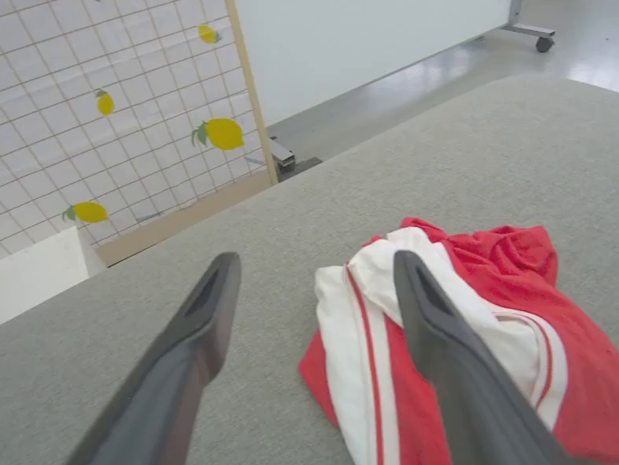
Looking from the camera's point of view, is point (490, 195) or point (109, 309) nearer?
point (109, 309)

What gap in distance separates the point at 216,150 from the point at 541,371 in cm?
84.8

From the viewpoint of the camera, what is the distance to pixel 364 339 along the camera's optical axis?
0.234 m

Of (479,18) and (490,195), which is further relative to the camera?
(479,18)

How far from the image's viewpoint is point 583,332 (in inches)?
8.46

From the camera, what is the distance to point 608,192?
359 millimetres

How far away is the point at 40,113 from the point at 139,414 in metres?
0.814

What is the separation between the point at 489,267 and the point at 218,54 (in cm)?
74.2

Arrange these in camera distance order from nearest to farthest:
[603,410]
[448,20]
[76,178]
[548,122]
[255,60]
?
[603,410]
[548,122]
[76,178]
[255,60]
[448,20]

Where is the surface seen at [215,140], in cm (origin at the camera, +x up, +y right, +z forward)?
(21.9, -22.2, 90.8)

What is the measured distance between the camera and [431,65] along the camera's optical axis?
149.7 centimetres

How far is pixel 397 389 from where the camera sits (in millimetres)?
215

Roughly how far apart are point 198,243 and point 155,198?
22.40 inches

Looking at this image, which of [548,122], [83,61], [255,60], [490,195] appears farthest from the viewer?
[255,60]

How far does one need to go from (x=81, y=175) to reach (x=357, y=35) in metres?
0.893

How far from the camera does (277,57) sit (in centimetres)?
108.1

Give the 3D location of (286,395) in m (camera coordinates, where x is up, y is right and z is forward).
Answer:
(-0.109, -0.015, 0.256)

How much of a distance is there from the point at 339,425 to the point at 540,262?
0.617 feet

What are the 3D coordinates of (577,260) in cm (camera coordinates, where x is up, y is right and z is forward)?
(-2.2, 21.3, 30.5)

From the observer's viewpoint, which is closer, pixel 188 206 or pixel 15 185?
pixel 15 185

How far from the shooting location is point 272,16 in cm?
101.1

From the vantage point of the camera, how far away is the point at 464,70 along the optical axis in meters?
1.456

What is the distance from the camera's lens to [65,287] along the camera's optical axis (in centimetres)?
68.3
